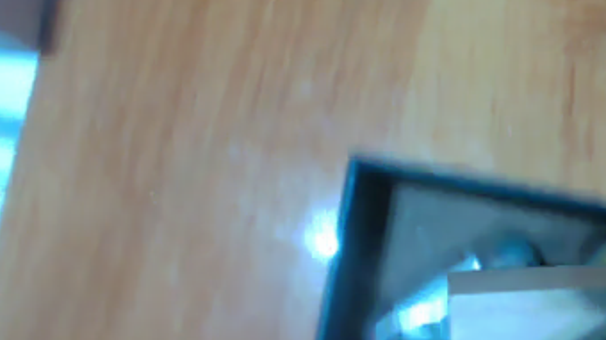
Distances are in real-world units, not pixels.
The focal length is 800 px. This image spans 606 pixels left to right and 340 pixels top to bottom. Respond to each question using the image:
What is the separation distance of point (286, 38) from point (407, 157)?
76 millimetres

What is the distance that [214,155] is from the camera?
0.363 metres

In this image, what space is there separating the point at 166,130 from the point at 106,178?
34 millimetres

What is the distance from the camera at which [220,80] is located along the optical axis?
367 millimetres

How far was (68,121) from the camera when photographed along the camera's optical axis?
1.239 ft

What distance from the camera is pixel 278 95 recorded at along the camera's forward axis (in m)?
0.361

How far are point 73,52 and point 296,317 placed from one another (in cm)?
15.6

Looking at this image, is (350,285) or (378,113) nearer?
(350,285)

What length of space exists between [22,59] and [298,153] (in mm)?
133

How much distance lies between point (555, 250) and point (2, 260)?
0.241 metres

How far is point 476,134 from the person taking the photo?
13.47 inches

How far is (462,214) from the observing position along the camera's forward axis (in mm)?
338

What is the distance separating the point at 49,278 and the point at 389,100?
16.8cm

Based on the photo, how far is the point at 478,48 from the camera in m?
0.346

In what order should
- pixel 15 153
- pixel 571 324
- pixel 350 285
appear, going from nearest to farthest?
pixel 571 324, pixel 350 285, pixel 15 153

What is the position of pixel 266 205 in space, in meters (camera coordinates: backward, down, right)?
(-0.356, 0.016, -0.016)

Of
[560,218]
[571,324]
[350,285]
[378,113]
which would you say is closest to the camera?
[571,324]

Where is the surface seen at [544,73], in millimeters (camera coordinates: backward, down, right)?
(-340, -42, 104)

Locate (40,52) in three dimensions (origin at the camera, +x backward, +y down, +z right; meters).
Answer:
(-0.384, -0.053, -0.117)

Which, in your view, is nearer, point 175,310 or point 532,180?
point 532,180

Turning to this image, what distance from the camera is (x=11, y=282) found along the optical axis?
1.228 ft

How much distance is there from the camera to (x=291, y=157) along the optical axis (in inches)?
14.04

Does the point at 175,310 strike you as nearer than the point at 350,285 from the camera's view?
No
